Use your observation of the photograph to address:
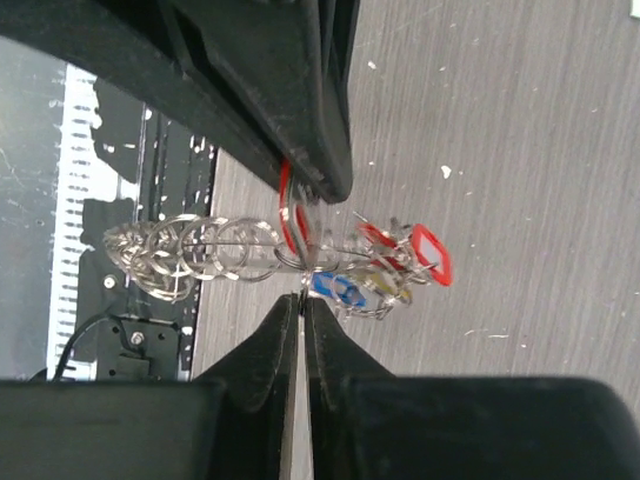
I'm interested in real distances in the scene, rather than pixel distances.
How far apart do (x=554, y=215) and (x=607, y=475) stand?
41.2 centimetres

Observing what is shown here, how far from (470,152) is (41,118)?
0.36m

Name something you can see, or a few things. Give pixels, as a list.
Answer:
- silver chain-like metal keyring [202,248]
- keys [332,286]

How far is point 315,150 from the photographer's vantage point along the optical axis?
96 mm

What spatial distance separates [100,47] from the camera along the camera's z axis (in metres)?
0.06

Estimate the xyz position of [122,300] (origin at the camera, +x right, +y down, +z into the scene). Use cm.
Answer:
(-17.3, 5.3, 39.9)

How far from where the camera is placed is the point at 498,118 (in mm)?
386

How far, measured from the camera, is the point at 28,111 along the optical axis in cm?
37.6

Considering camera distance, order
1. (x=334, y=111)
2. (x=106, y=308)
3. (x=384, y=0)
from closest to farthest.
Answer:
(x=334, y=111), (x=384, y=0), (x=106, y=308)

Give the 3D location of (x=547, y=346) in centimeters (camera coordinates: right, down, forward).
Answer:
(20.4, 9.5, 41.5)

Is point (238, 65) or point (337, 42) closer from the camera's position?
point (238, 65)

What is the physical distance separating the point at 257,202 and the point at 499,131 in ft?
0.69

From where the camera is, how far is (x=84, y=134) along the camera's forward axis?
1.244 ft

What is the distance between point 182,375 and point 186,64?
0.39 metres

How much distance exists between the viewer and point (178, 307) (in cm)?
40.3

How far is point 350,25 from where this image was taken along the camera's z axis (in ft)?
0.36

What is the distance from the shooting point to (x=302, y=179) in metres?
0.11

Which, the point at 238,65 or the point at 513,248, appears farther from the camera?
the point at 513,248
